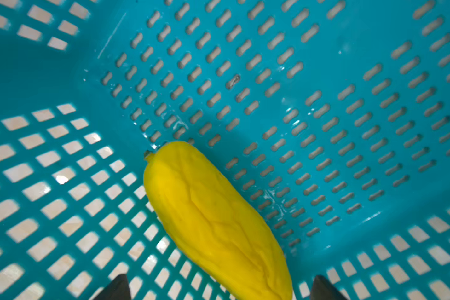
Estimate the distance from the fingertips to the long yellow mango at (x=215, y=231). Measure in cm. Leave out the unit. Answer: 2.5
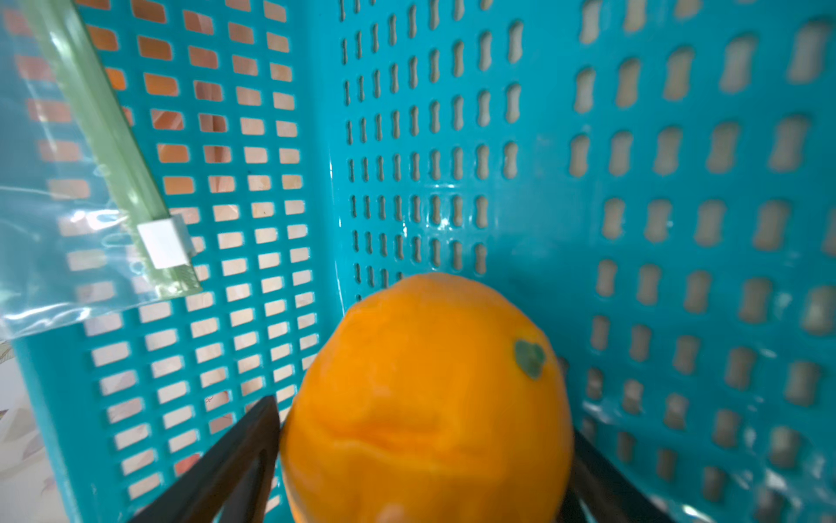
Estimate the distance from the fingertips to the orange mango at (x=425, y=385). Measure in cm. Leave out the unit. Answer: 4.1
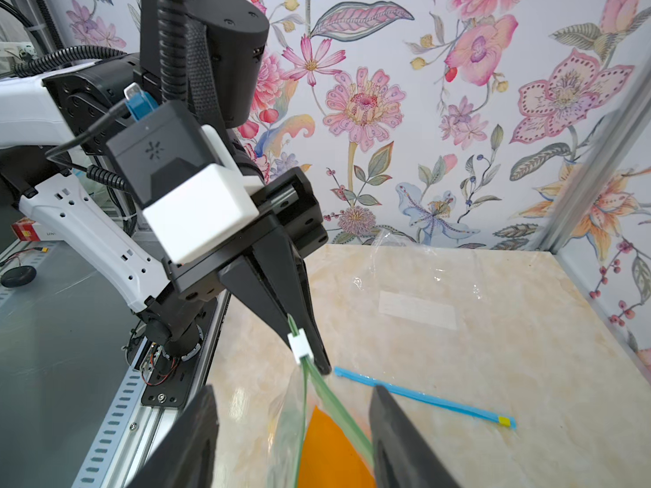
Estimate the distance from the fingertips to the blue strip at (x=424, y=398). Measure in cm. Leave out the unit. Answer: 44.3
